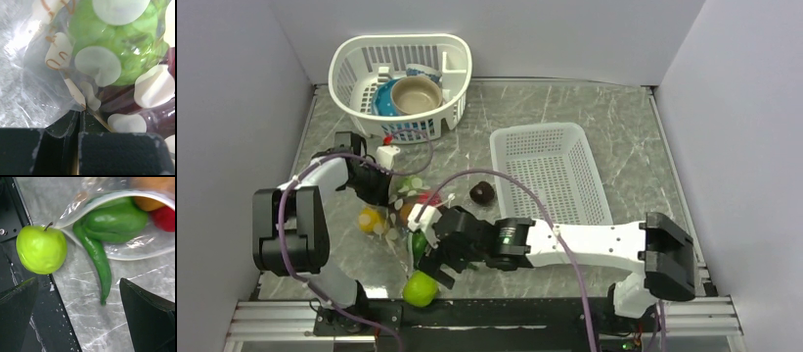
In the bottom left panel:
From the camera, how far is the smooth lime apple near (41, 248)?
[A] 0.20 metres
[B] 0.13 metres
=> A
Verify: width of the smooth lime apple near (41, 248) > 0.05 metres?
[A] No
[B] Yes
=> B
